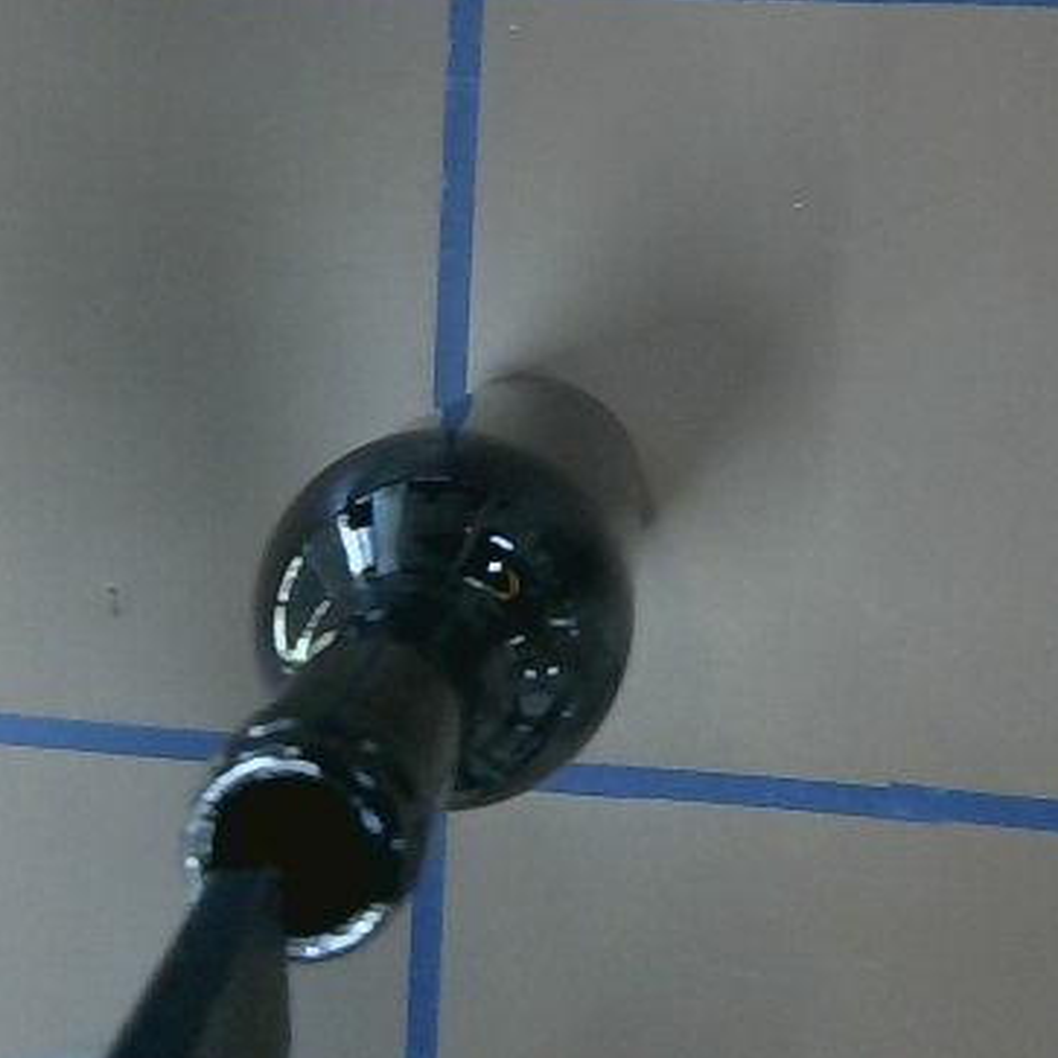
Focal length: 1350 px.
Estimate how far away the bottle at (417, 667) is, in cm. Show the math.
Real size ≈ 6.7 cm
Edge pixels: (253, 621), (601, 720)
Size in pixels = √((601 - 253)² + (720 - 621)²) = 362 px
Depth = focal length × real size / size in pixels = 1350 × 6.7 / 362 = 25.0 cm
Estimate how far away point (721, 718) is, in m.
0.404
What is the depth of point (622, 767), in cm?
40.9
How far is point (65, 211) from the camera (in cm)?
40.5
